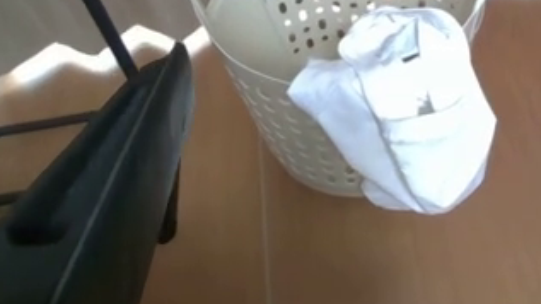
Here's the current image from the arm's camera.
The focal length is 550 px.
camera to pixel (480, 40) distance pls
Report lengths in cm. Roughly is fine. roughly 108 centimeters
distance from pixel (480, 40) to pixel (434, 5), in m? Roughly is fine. roughly 0.24 meters
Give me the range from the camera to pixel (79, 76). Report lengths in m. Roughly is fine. roughly 1.27 meters
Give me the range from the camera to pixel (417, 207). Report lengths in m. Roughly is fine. roughly 0.73 meters
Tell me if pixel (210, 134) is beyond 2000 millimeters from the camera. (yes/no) no
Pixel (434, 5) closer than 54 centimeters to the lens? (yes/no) no
